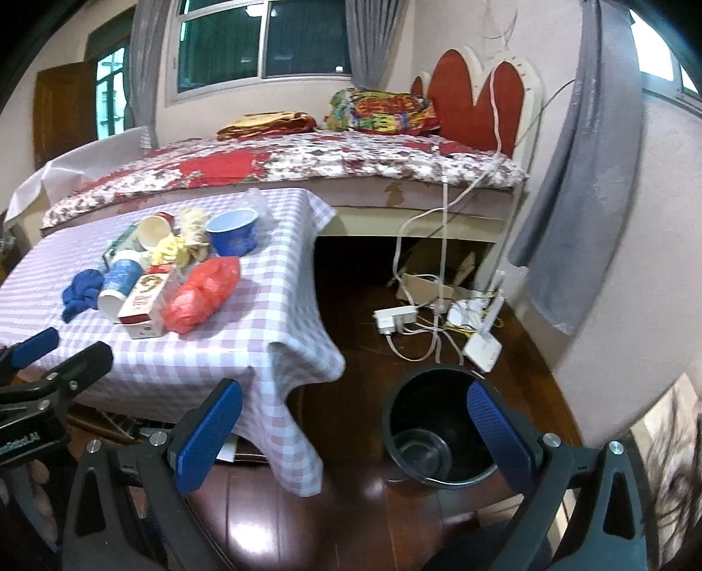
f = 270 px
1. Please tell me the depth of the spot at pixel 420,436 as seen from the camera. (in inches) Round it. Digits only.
23
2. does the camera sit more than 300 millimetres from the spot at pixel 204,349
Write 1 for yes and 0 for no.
0
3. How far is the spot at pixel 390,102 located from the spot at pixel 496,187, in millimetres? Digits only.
919
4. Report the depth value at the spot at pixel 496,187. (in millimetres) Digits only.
711
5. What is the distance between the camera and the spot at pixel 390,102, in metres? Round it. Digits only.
1.18
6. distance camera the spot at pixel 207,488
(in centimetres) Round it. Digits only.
45
